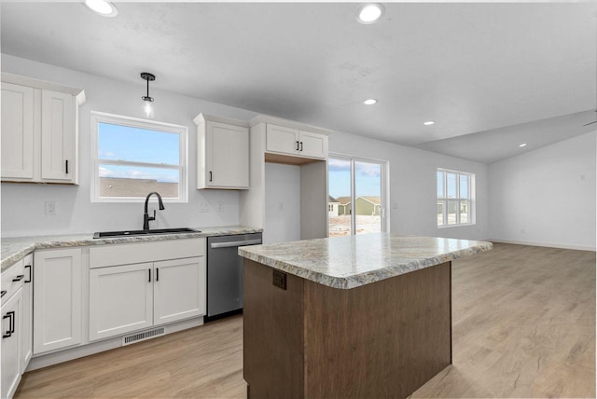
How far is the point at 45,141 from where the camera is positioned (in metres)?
2.21

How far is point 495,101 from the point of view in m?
3.44

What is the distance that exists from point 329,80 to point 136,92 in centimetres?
193

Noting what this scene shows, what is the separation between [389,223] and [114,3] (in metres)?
5.08

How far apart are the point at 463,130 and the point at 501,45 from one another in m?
2.80

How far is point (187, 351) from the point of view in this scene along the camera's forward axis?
2.34m

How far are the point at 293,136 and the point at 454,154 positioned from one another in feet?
18.0

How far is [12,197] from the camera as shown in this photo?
236cm

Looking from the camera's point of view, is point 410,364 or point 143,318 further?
point 143,318

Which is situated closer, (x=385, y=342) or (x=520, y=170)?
(x=385, y=342)

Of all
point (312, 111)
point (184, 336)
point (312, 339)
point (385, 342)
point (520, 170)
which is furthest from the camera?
point (520, 170)

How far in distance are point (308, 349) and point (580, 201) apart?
9.07m

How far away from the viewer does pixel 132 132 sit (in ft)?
9.84

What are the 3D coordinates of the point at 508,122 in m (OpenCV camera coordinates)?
(3.12, -1.14, 4.30)

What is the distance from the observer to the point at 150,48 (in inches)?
88.0

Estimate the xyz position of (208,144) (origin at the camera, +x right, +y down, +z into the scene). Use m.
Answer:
(-0.95, -0.58, 3.07)

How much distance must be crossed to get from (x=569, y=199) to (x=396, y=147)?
5188 mm

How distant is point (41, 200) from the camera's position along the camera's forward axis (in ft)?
8.06

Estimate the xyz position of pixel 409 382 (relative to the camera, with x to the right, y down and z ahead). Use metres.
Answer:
(0.70, 1.15, 1.82)

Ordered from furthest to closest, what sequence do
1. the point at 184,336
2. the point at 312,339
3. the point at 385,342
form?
the point at 184,336 > the point at 385,342 > the point at 312,339

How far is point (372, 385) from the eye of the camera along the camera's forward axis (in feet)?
5.18

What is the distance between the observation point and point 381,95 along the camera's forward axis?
10.7 feet

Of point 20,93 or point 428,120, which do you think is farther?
point 428,120
